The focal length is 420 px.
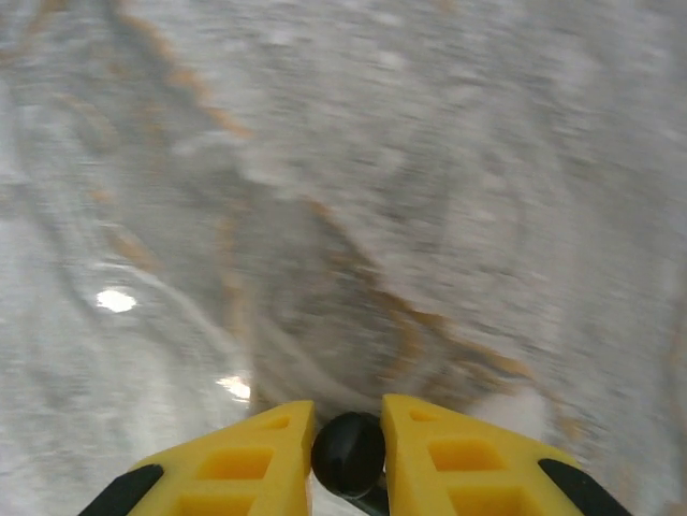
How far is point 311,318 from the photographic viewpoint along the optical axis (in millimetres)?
92

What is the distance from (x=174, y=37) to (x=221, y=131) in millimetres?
21

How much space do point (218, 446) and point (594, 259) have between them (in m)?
0.081

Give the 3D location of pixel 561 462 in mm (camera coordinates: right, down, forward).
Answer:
(32, 31, 62)

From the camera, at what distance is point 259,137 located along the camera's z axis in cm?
8.7

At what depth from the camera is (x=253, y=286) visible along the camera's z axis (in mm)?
92

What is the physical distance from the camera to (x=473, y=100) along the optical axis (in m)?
0.083

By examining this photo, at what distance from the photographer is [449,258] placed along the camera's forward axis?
0.288 ft

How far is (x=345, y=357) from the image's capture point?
9.3 centimetres

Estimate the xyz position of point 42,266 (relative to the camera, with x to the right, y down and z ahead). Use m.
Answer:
(-0.069, 0.002, 0.094)

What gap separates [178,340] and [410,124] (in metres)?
0.069

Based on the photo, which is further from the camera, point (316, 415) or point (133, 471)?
point (316, 415)

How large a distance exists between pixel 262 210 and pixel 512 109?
0.055 metres

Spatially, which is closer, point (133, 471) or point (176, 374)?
point (133, 471)

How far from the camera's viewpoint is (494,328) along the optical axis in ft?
0.294

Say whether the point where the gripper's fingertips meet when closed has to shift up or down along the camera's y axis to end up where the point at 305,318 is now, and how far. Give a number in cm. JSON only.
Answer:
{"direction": "up", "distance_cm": 2.2}

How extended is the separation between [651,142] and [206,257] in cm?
9.4

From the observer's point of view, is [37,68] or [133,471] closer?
[133,471]

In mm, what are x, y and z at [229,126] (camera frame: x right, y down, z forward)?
(-24, -27, 87)

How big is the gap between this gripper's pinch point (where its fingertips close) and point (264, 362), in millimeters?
23

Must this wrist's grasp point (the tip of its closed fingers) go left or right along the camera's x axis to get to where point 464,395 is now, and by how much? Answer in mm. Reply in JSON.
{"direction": "right", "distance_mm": 25}

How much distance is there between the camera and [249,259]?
9.1cm

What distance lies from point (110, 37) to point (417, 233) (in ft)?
0.247

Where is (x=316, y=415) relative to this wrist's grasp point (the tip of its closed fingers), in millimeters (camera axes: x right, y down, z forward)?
(-8, 0, 2)

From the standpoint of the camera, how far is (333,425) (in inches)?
3.56
